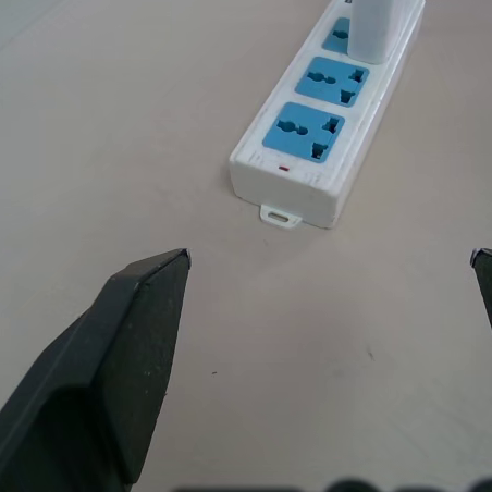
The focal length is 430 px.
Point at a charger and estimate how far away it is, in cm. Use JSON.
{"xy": [379, 13], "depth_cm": 21.7}
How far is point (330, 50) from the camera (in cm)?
24.9
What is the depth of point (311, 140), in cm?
21.4
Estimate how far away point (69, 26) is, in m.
0.32
